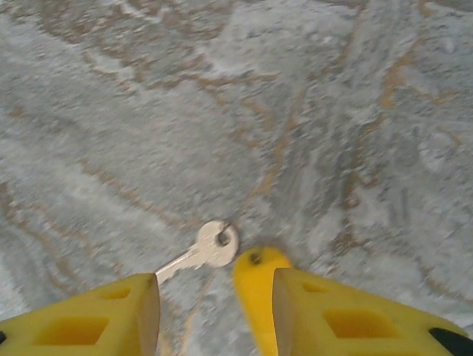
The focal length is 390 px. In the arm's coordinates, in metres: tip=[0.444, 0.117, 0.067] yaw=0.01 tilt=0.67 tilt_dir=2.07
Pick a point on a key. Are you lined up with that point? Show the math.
Key: at (216, 246)
Going straight down, the gripper lands at: (260, 261)
Gap right in the picture ≈ -0.018 m
Gap up in the picture ≈ 0.003 m
Picture right, in the arm's axes = (cos(yaw), sin(yaw)) = (cos(0.01), sin(0.01)) = (1.000, 0.010)
Picture up, in the arm's axes = (-sin(yaw), cos(yaw)) = (-0.010, 1.000)
Move = gap right × picture right + gap up × picture up = -0.018 × (1.000, 0.010) + 0.003 × (-0.010, 1.000) = (-0.018, 0.003) m
Goal = tip + move = (0.444, 0.117) + (-0.018, 0.003) = (0.426, 0.120) m
Distance to move = √((-0.018)² + 0.003²) = 0.018 m
Lined up (within 0.02 m)? 0.018 < 0.02, so yes
